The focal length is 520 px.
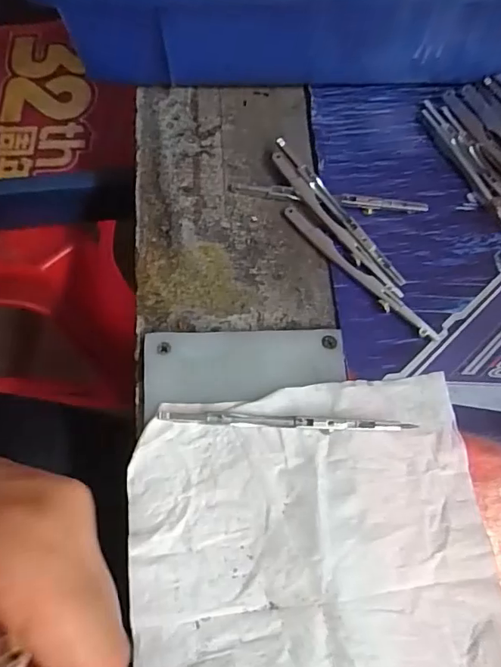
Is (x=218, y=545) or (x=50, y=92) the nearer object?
(x=218, y=545)

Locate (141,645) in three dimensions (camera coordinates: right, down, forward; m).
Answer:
(-0.042, 0.119, 0.197)

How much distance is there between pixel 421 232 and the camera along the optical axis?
0.28 metres

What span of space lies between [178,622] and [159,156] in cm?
23.2

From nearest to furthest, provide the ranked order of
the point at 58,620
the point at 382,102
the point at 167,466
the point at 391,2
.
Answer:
the point at 58,620 → the point at 167,466 → the point at 391,2 → the point at 382,102

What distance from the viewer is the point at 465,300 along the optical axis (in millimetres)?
261

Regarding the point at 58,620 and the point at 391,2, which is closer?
the point at 58,620

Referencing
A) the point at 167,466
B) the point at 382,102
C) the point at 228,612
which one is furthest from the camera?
the point at 382,102

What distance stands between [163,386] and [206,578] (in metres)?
0.08

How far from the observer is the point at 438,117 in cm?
29.7

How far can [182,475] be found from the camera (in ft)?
0.73

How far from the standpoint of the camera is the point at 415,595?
0.21 m

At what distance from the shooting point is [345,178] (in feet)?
0.95

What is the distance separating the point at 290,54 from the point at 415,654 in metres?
0.29

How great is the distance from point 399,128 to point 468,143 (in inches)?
1.57

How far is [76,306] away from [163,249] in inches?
13.58

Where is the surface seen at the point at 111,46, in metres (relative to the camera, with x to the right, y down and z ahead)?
(-0.073, -0.151, 0.271)

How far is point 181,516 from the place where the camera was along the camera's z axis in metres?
0.21

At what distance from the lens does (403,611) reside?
0.21m

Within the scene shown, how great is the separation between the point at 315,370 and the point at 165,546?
9.9cm

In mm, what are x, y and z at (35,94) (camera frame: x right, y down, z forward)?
(-222, -247, 533)

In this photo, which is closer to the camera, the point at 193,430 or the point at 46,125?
the point at 193,430

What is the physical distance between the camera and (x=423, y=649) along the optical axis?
20.1 cm
